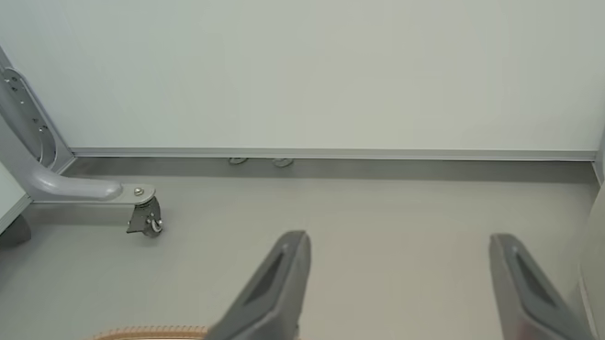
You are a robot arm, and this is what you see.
Work out how far the point at x=594, y=178 is from the camera's viewpoint. 68.4 cm
does the point at x=461, y=248 sit closer to the lens than the point at x=185, y=127 does
Yes or no? yes
Please report the distance between the lens and the point at x=1, y=47. 80.0 cm
